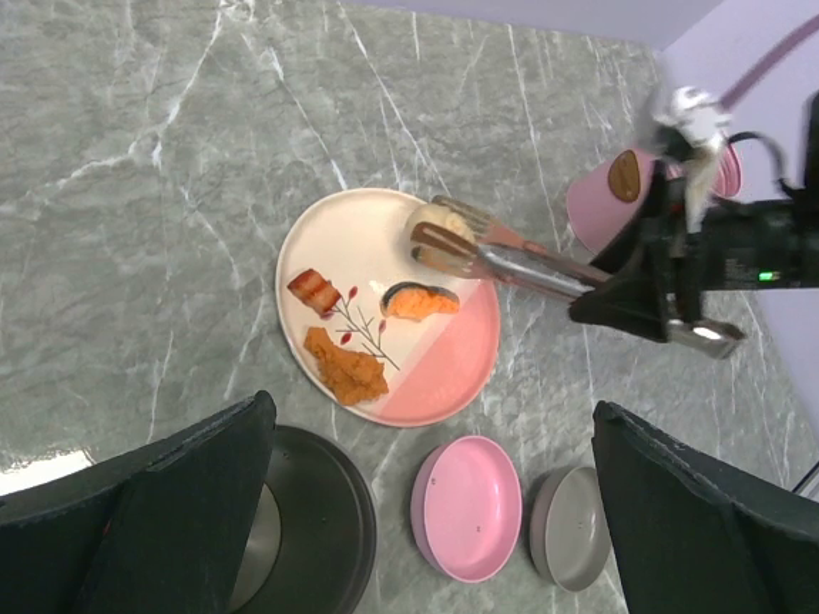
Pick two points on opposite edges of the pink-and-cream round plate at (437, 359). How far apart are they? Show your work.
Physical span ≈ 20.7 cm
Opposite edges: (302, 213), (464, 406)
Span in the image = √((464 − 302)² + (406 − 213)²) = 252 px
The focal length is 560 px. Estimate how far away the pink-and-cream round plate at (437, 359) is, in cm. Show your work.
Distance = focal length × physical span ÷ span in the image = 560 × 20.7 ÷ 252 = 46.0 cm
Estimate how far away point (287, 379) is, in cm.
41.3
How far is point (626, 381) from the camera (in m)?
0.632
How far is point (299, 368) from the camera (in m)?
0.421
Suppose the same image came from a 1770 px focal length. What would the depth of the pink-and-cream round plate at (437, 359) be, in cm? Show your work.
Distance = focal length × physical span ÷ span in the image = 1770 × 20.7 ÷ 252 = 145.4 cm
